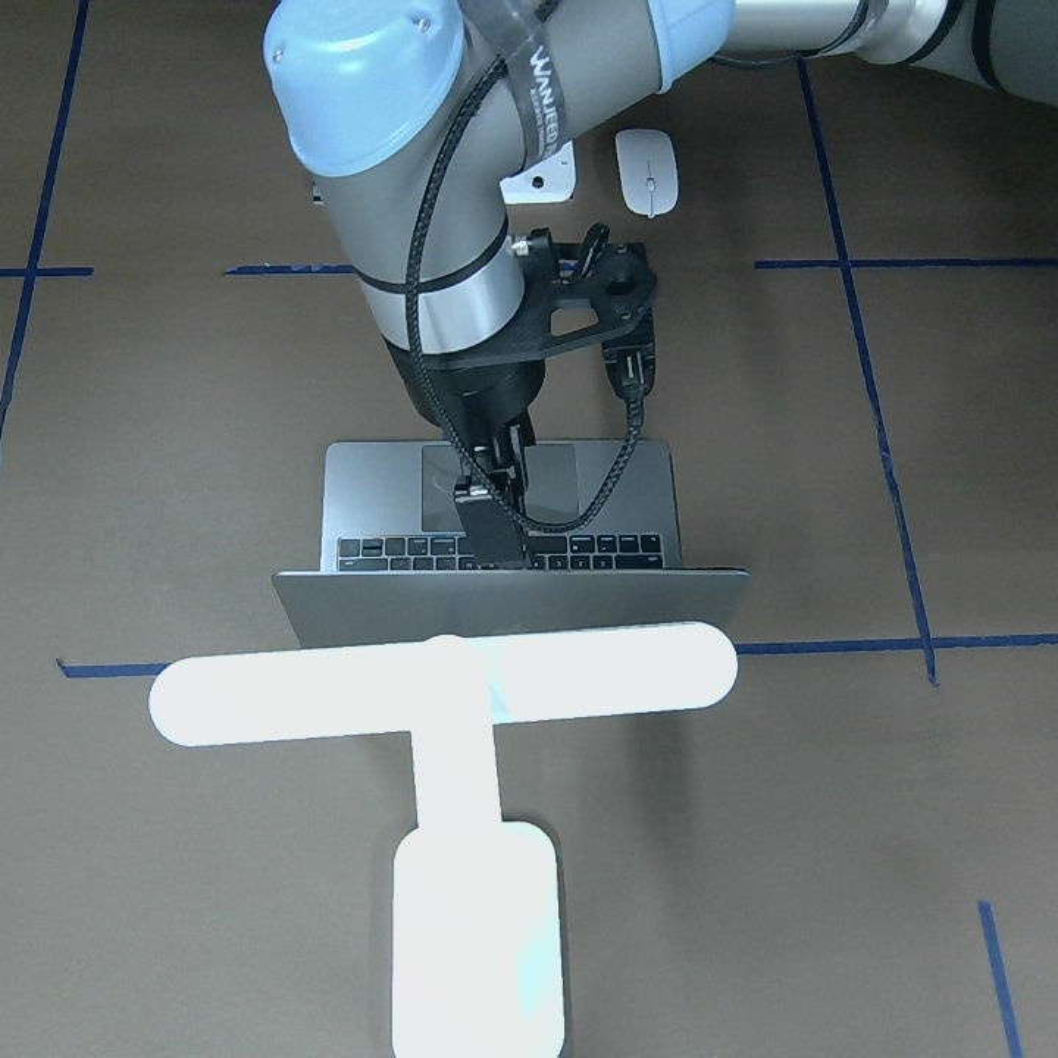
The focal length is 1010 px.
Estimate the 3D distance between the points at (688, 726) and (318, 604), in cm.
33.0
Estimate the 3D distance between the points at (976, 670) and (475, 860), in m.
0.58
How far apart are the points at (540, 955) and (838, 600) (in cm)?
38.8
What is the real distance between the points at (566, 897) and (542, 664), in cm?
34.7
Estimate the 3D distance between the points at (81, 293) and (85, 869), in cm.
53.3
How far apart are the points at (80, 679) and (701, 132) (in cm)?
81.7
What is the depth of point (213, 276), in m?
0.98
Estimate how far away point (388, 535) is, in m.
0.87
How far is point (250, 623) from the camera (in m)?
0.84
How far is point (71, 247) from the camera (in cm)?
98.6
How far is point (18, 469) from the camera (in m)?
0.89
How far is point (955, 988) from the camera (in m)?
0.74
